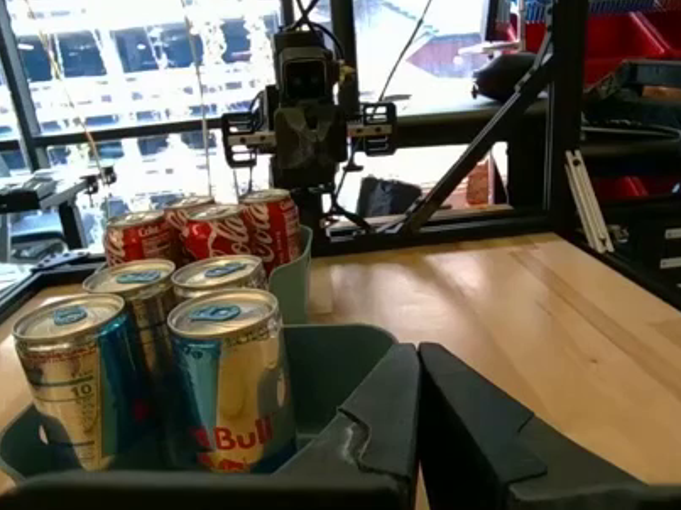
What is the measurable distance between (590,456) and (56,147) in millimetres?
4021

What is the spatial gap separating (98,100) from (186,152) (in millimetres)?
613

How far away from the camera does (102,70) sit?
3.412m

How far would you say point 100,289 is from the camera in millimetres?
304

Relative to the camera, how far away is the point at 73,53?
133.59 inches

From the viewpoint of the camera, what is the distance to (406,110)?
1.131 m

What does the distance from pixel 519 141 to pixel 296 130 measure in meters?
0.499

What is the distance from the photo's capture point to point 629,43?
2.396m

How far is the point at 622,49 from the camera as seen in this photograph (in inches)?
95.96

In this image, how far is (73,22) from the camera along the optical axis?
3361mm

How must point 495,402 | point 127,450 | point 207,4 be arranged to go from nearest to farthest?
point 495,402 → point 127,450 → point 207,4

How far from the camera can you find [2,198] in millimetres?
2111

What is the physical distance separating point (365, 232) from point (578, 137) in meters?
0.331

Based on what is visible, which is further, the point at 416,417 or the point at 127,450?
the point at 127,450

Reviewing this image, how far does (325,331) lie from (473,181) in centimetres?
67.8

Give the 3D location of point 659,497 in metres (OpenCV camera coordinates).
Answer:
(0.020, 0.015, 0.033)

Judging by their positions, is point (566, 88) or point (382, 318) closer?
point (382, 318)

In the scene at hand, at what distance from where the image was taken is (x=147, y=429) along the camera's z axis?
0.295m

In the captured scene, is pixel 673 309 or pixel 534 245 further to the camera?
pixel 534 245

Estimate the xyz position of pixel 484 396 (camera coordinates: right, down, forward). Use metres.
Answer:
(0.021, 0.020, 0.078)

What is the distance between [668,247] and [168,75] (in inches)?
126.68

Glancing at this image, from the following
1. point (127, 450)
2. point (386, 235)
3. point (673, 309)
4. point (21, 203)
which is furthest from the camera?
point (21, 203)

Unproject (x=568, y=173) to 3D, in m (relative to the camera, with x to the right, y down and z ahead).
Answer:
(0.326, -0.116, 0.778)
